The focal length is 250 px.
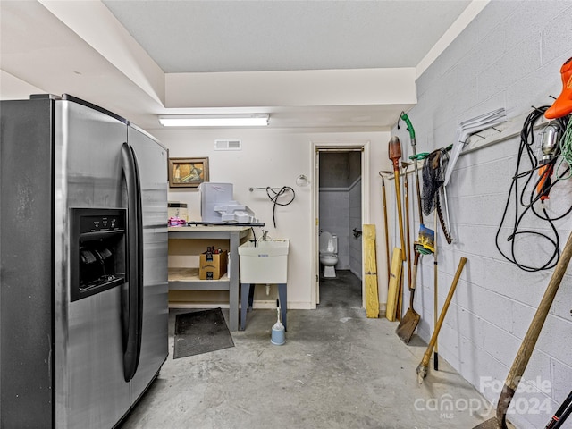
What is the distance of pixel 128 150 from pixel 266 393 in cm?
172

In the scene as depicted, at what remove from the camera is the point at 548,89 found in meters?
1.21

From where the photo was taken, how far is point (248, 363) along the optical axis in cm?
200

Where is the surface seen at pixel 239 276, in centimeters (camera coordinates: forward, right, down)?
(272, -51, 69)

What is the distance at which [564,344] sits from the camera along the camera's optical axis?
113 cm

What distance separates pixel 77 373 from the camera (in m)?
1.02

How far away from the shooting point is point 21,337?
968mm

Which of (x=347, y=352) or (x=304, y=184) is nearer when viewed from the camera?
(x=347, y=352)

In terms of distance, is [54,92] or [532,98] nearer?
[532,98]

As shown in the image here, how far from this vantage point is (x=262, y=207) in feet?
10.7

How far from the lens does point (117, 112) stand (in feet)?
8.68

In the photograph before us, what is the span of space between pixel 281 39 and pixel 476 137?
167 centimetres

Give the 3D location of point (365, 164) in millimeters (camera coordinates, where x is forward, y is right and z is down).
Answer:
(3217, 1043, -647)

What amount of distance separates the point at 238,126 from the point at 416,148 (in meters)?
2.05

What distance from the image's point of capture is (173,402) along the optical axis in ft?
5.19

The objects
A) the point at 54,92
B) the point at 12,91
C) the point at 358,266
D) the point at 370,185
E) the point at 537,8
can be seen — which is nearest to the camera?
the point at 537,8

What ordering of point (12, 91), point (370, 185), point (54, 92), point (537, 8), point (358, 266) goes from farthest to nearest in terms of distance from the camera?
point (358, 266)
point (370, 185)
point (54, 92)
point (12, 91)
point (537, 8)

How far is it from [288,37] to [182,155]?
6.40 feet

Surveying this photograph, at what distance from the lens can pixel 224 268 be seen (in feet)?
9.51

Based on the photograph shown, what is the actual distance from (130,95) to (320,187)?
12.1 feet

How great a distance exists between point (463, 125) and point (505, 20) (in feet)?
1.91

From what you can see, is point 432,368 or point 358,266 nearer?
point 432,368

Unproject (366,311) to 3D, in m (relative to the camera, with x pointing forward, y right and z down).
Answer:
(2.94, 0.96, 1.15)
